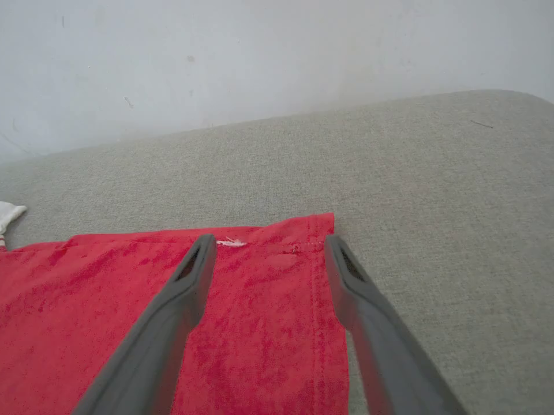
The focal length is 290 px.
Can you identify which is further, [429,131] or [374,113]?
[374,113]

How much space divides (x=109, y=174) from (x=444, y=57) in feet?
1.599

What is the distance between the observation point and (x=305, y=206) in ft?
0.758

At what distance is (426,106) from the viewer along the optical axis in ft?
1.096

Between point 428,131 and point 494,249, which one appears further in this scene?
point 428,131

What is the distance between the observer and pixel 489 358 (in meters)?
0.148

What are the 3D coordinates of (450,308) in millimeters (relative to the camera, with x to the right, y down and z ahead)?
(101, 59, 166)

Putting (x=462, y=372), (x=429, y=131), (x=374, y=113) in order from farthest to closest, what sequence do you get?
(x=374, y=113), (x=429, y=131), (x=462, y=372)

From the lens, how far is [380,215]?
8.55 inches

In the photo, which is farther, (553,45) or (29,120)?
(29,120)

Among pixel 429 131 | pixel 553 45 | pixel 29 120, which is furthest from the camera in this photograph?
pixel 29 120

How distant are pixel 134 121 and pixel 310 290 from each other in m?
0.464

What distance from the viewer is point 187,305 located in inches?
3.17

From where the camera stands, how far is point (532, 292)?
168 mm

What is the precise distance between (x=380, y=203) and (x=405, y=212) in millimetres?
19

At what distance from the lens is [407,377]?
6.1 cm

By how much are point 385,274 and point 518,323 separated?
74 mm

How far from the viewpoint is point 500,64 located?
16.94 inches

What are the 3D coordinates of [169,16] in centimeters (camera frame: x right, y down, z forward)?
(-14.4, -25.6, 37.1)

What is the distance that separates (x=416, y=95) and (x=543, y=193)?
30.3 centimetres

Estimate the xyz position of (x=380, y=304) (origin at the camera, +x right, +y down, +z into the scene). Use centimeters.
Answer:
(2.9, 2.7, 8.0)

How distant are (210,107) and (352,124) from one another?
261 millimetres

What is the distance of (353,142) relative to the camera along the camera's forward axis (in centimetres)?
29.2
